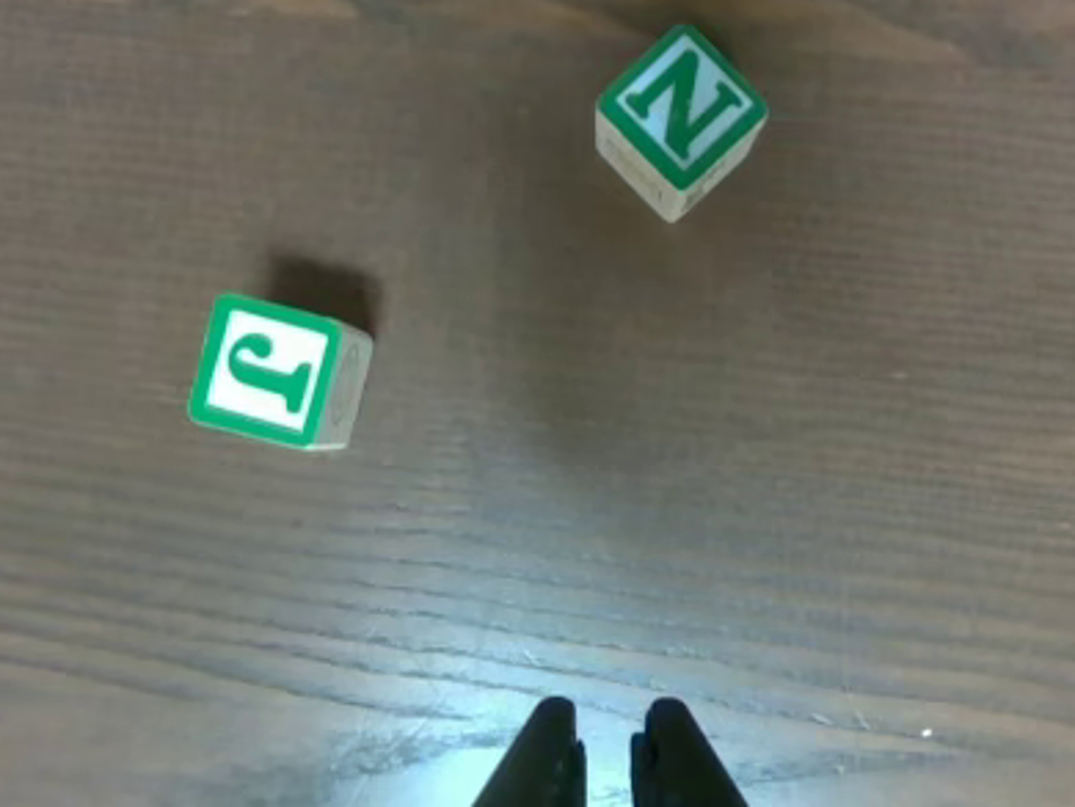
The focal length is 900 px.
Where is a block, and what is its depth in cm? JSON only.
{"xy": [679, 114], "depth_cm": 20.2}
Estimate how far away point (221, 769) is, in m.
0.233
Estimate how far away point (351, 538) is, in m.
0.233
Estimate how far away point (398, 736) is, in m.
0.233
